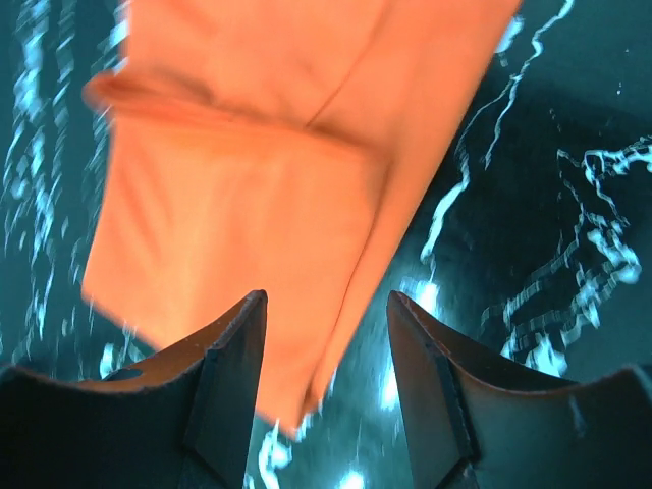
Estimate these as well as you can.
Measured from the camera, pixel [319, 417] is 11.4 in away.
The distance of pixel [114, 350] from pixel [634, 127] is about 15.9 in.
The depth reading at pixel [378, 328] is 10.3 in.
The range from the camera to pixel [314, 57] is 8.9 in.
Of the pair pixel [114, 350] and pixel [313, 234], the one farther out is pixel [114, 350].
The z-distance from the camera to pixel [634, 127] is 7.8 in.
